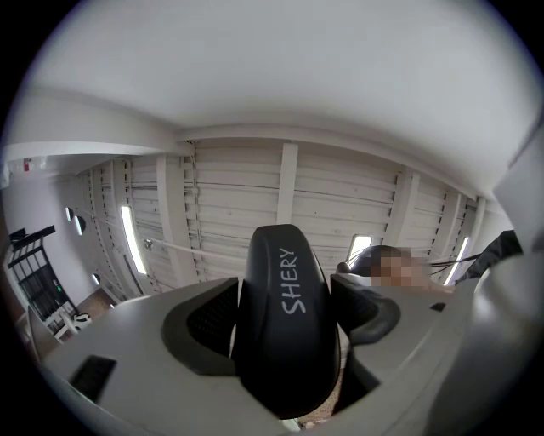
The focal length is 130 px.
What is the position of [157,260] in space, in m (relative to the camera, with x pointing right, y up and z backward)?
(-2.357, -0.891, -1.997)

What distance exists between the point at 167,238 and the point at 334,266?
252.3cm

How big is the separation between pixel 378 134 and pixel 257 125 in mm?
1108

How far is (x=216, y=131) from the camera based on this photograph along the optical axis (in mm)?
1081

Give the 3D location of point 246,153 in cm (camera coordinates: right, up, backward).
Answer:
(-34.4, 77.2, -147.3)

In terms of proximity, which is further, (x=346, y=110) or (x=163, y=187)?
(x=163, y=187)

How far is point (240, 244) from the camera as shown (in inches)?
71.96

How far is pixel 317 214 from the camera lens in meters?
1.633

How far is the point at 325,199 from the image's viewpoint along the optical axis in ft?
5.157

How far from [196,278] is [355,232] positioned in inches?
109.18

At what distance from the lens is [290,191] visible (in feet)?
4.326

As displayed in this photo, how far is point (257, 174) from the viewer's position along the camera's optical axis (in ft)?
5.046

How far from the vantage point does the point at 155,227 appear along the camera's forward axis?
6.108ft

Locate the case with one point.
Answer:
[285,324]

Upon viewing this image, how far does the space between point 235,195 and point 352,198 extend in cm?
153.8

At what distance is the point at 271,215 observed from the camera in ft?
5.485

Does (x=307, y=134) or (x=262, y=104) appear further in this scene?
(x=307, y=134)

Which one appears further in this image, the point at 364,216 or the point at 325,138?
the point at 364,216
